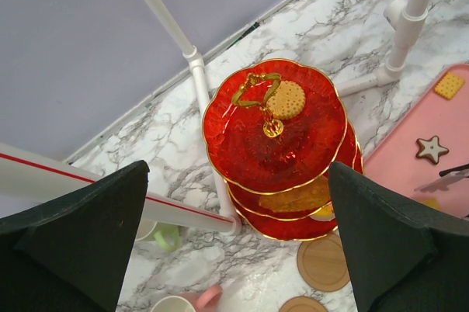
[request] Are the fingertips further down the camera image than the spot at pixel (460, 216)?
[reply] No.
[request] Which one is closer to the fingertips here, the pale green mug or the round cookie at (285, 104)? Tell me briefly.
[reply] Pretty sure it's the round cookie.
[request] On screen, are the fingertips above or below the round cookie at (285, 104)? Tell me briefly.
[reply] The fingertips appear below the round cookie at (285, 104) in the picture.
